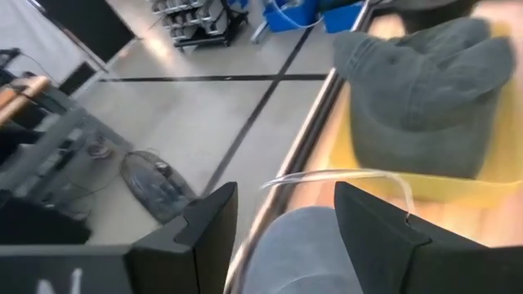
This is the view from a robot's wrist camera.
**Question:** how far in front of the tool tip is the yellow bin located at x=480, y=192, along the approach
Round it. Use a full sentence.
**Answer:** The axial distance from the jaws to the yellow bin located at x=480, y=192 is 14 cm.

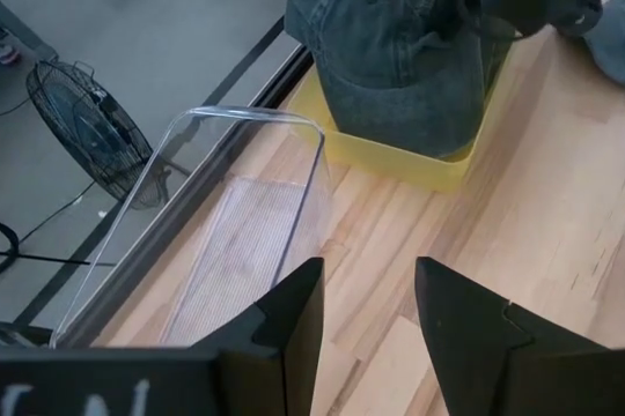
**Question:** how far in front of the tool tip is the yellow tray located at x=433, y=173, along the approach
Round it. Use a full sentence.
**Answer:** The axial distance from the jaws to the yellow tray located at x=433, y=173 is 24 cm.

